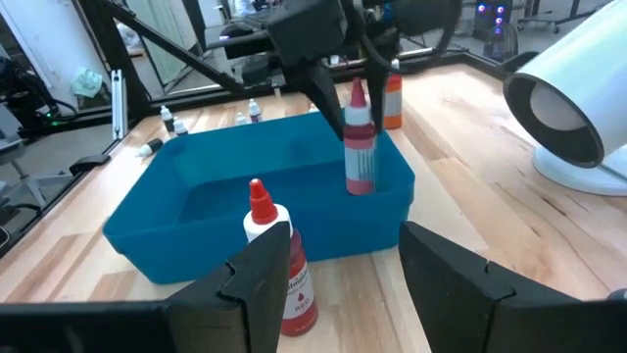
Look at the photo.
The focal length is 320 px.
If the blue tray at pixel (172, 226) stays put, must the gripper move to the right to align with it? Return a boolean. Answer: false
Does pushing the gripper 2 centimeters ahead make its fingertips undershoot the red-capped bottle at pixel (266, 214)? Return a boolean. Answer: true
Assume the gripper stays where it is. Does the red-capped bottle at pixel (266, 214) need to move right to align with it? Return a boolean. Answer: true
If the gripper moves 20 centimeters forward, will its fingertips overshoot the blue tray at pixel (172, 226)? Return a boolean. Answer: true
